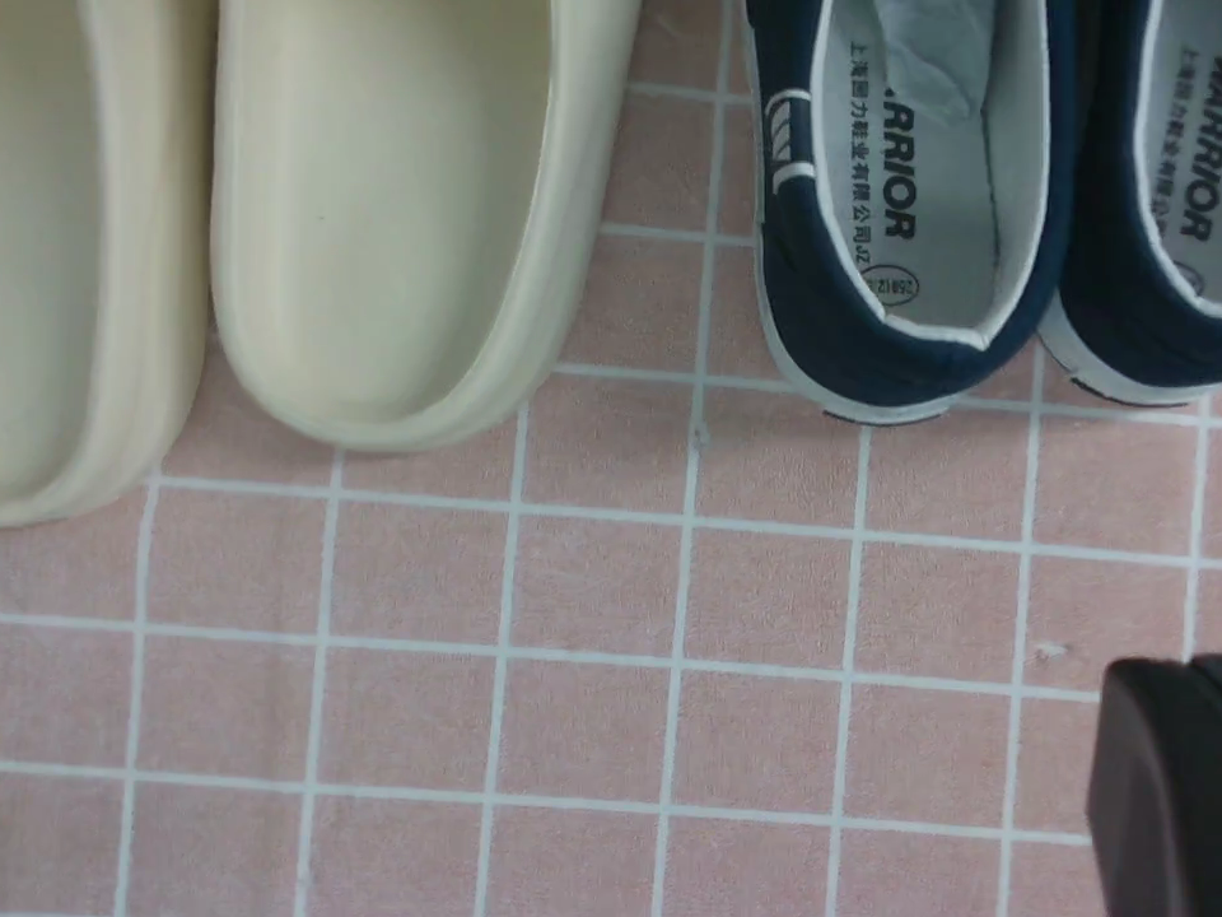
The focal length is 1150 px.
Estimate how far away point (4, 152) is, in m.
0.31
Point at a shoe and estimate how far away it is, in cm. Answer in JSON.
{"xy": [918, 138], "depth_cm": 30.9}
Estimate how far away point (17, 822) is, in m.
0.32
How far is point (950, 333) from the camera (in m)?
0.26
